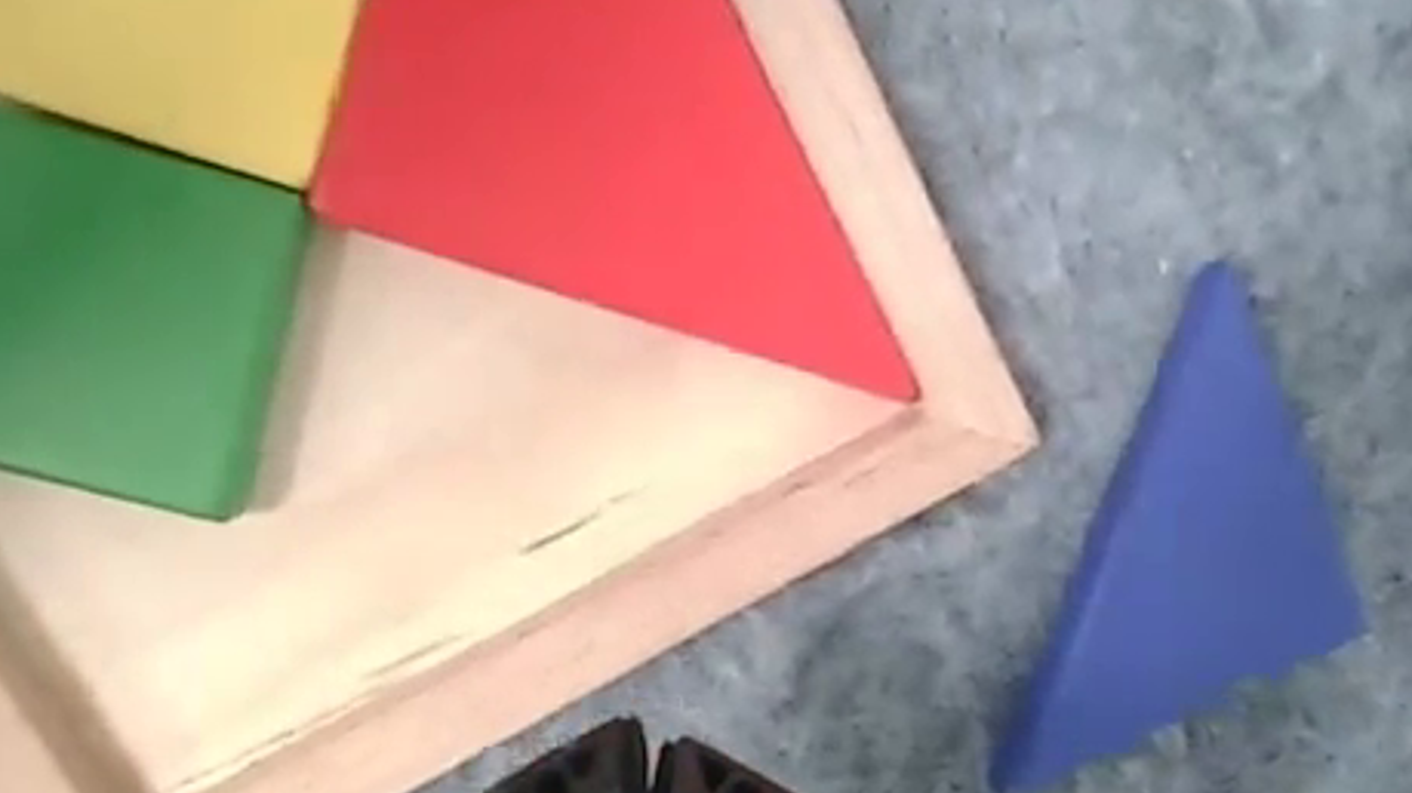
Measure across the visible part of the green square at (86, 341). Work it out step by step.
Physical span ≈ 3.5 cm
Endpoints: (55, 479), (131, 147)
Apparent span = √((131 − 55)² + (479 − 147)²) = 341 px
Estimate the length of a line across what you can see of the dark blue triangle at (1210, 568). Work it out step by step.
Physical span ≈ 3.5 cm
Endpoints: (1096, 520), (1360, 631)
Apparent span = √((1360 − 1096)² + (631 − 520)²) = 286 px
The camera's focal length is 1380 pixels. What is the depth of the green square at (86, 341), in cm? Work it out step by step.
Depth = focal length × physical span / apparent span = 1380 × 3.5 / 341 = 14.2 cm
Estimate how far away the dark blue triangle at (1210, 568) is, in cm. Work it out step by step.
Depth = focal length × physical span / apparent span = 1380 × 3.5 / 286 = 16.9 cm
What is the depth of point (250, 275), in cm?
14.3
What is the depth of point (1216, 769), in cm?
17.5
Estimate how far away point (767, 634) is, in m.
0.17
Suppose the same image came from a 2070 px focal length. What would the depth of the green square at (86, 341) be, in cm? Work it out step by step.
Depth = focal length × physical span / apparent span = 2070 × 3.5 / 341 = 21.2 cm
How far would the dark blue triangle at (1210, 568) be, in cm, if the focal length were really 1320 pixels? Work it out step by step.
Depth = focal length × physical span / apparent span = 1320 × 3.5 / 286 = 16.2 cm
